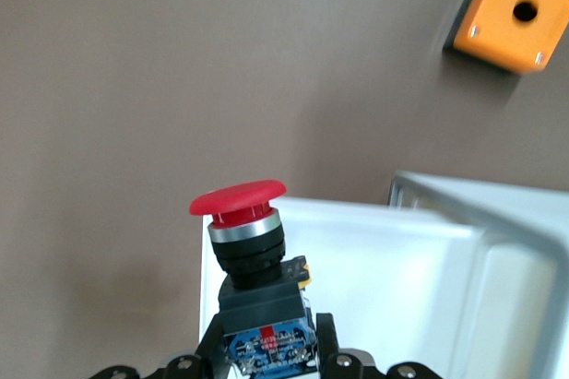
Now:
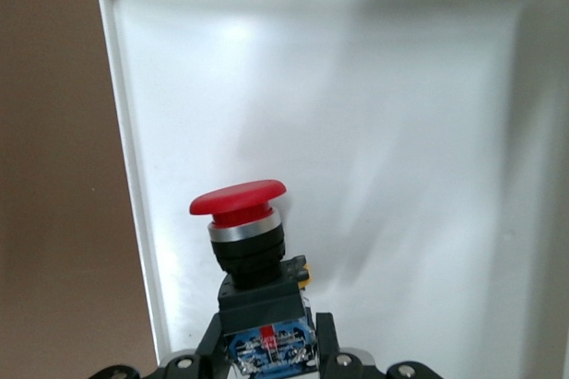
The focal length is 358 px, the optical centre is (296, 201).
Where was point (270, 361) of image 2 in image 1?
moved
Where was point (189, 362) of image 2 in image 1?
on the gripper
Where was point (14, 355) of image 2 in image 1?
[74, 360]
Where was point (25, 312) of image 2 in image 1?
[88, 330]
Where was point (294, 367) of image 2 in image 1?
moved
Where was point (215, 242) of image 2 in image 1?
on the gripper
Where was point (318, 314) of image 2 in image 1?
on the gripper
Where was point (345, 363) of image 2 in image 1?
on the gripper
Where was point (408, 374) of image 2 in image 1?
on the gripper
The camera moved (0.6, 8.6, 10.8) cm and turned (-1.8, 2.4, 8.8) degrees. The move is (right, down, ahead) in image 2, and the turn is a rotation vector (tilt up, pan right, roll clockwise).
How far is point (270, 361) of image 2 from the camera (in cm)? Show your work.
Match in image 1: it moved, so can't triangulate
Depth ≈ 14.2 cm
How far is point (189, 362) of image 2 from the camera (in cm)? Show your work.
Match in image 1: it moves with the camera, so can't triangulate
Depth ≈ 11.6 cm
